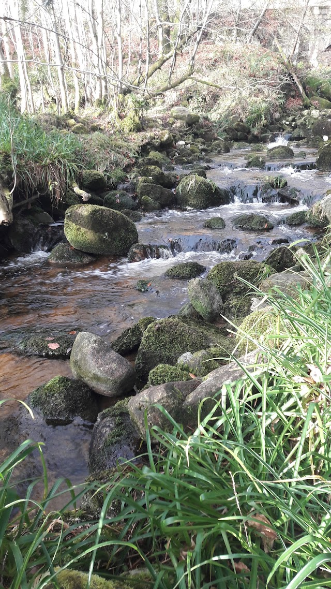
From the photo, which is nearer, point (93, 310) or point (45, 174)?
point (93, 310)

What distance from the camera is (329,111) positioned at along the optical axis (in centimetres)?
2003

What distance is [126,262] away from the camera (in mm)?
7211

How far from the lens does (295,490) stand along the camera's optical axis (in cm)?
125

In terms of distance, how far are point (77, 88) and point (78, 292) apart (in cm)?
1221

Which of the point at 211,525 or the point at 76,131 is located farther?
the point at 76,131

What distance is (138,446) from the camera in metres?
2.62

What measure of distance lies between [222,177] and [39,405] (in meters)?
10.6

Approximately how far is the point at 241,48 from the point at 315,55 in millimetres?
7294

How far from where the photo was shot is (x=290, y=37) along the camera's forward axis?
22516mm

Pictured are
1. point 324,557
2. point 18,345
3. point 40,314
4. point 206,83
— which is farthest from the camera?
point 206,83

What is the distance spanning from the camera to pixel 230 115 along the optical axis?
19.0 m

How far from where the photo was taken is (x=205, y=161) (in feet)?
47.0

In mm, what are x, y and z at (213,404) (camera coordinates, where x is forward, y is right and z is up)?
(2156, 287, -659)

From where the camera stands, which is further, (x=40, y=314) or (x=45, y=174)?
(x=45, y=174)

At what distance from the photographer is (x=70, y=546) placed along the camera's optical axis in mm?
1316

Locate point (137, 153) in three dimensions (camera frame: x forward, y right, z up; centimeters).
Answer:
(1236, -97, 483)

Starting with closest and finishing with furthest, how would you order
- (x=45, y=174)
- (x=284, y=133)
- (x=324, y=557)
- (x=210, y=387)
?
(x=324, y=557), (x=210, y=387), (x=45, y=174), (x=284, y=133)

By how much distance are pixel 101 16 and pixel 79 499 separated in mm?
14279

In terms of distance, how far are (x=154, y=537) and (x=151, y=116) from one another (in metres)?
18.7

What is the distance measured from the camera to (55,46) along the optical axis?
11.4 m

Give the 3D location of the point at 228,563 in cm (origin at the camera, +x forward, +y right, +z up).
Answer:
(122, 21, -92)

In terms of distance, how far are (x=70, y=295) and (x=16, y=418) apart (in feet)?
9.44
